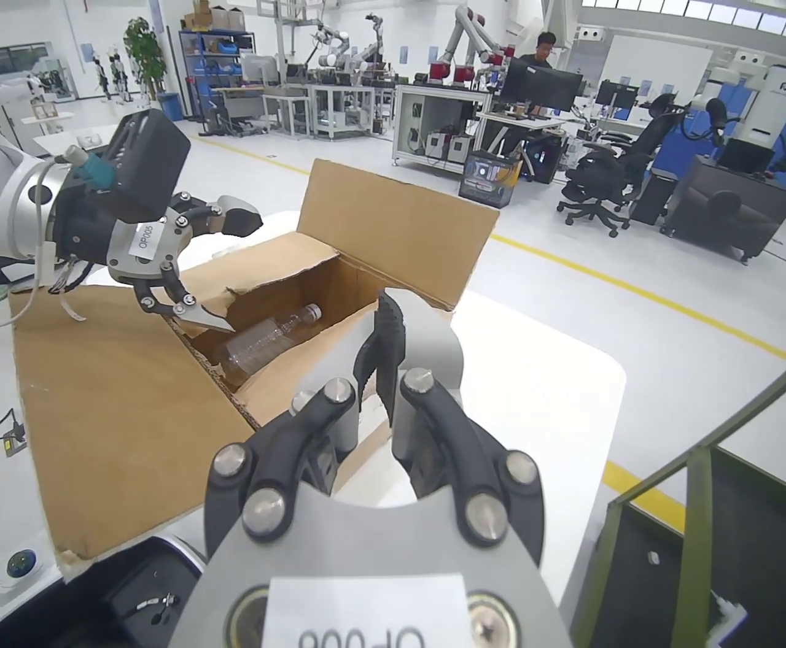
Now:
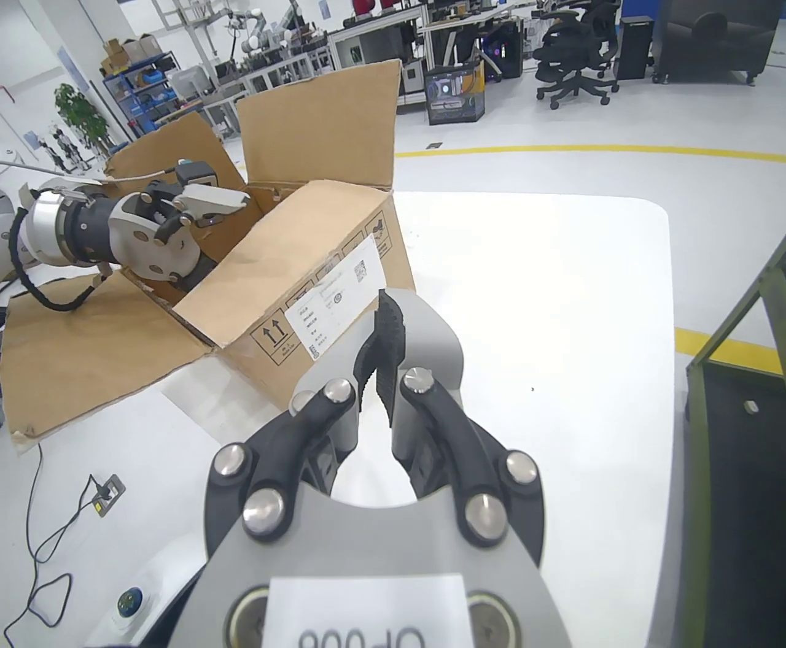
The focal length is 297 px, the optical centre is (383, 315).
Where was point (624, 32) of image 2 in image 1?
[650, 180]
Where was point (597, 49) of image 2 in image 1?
[621, 188]
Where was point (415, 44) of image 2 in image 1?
[470, 122]
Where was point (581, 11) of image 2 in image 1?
[619, 151]
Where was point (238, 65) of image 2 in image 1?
[309, 72]
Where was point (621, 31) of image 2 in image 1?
[647, 178]
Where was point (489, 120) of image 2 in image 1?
[510, 212]
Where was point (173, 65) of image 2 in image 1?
[250, 46]
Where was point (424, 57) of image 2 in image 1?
[474, 137]
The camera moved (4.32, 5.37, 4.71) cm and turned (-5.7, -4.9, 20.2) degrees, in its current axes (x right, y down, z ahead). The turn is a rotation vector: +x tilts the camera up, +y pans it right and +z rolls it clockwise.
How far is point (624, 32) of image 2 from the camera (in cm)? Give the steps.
In image 1: (650, 180)
Lens distortion: too large to triangulate
Estimated depth ≈ 214.0 cm
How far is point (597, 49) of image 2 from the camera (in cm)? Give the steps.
In image 1: (621, 188)
Lens distortion: too large to triangulate
Estimated depth ≈ 198.9 cm
